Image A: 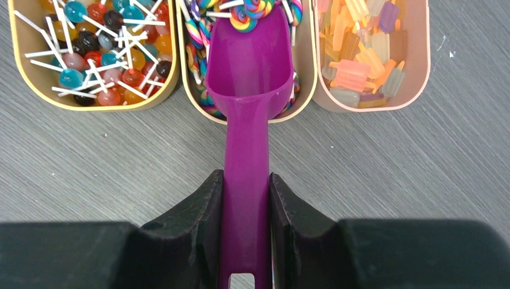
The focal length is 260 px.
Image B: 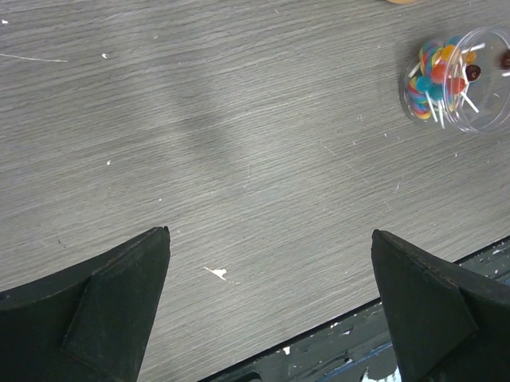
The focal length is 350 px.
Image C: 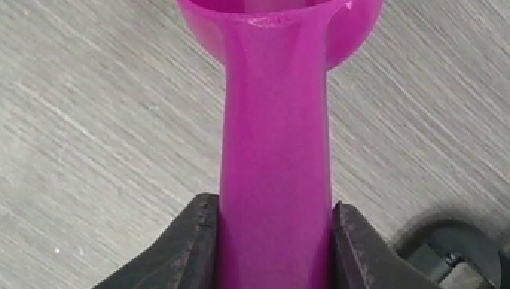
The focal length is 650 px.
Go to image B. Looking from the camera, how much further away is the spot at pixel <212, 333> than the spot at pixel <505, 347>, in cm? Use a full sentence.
From the camera, the spot at pixel <212, 333> is more distant than the spot at pixel <505, 347> by 25.7cm.

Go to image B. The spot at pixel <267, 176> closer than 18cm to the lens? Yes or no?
No.

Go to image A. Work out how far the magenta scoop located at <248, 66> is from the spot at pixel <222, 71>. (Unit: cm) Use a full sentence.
The direct distance between the magenta scoop located at <248, 66> and the spot at pixel <222, 71> works out to 2.1cm.

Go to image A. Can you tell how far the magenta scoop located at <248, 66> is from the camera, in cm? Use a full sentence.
The distance from the camera to the magenta scoop located at <248, 66> is 20.0cm.

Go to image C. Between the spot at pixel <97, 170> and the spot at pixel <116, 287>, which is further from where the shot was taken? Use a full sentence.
When the spot at pixel <116, 287> and the spot at pixel <97, 170> are compared by camera distance, the farther is the spot at pixel <97, 170>.

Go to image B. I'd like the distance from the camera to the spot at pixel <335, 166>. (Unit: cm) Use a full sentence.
In camera coordinates, the spot at pixel <335, 166> has a depth of 31.1cm.

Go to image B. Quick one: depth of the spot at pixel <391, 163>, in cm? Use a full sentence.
The camera sees the spot at pixel <391, 163> at a depth of 32.8cm.

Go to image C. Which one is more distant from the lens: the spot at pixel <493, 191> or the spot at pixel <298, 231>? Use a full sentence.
When the spot at pixel <493, 191> and the spot at pixel <298, 231> are compared by camera distance, the farther is the spot at pixel <493, 191>.

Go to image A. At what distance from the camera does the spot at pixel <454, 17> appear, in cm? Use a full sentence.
The spot at pixel <454, 17> lies at roughly 26.7cm from the camera.

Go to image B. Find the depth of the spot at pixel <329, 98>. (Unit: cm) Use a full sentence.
From the lens, the spot at pixel <329, 98> is about 29.3cm away.

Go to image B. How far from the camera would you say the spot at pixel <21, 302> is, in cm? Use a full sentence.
The estimated depth of the spot at pixel <21, 302> from the camera is 7.2cm.

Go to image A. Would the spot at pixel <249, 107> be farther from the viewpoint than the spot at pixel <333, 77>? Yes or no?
No.

